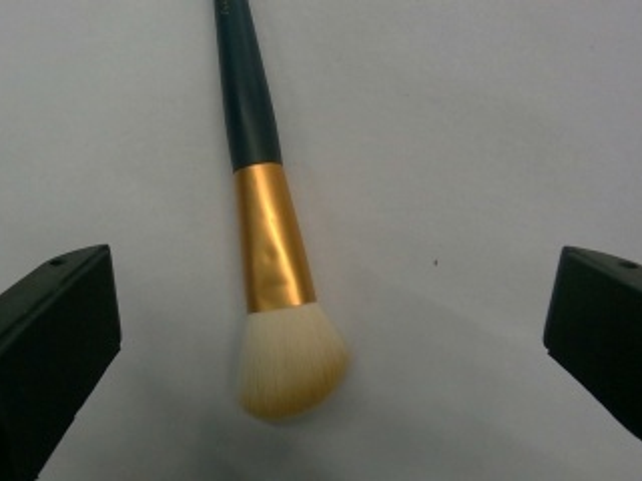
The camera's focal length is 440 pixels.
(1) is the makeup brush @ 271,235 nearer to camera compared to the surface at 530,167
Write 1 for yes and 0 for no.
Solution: 1
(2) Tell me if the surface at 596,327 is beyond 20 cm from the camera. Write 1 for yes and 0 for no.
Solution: 0
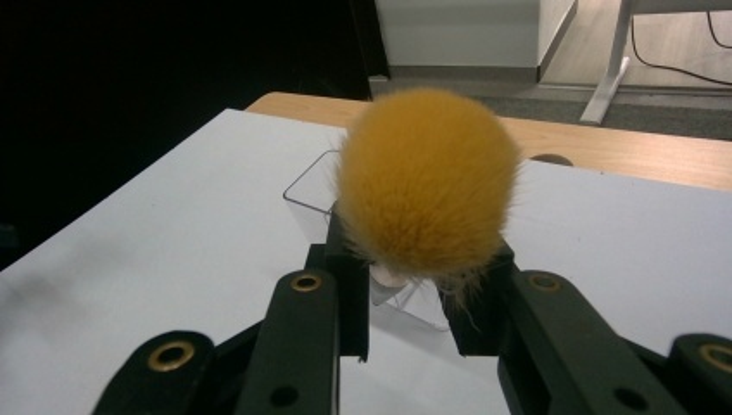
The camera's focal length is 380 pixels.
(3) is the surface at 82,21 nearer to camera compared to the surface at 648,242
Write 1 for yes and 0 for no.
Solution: 0
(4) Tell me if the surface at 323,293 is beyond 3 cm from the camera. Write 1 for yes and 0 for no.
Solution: 1
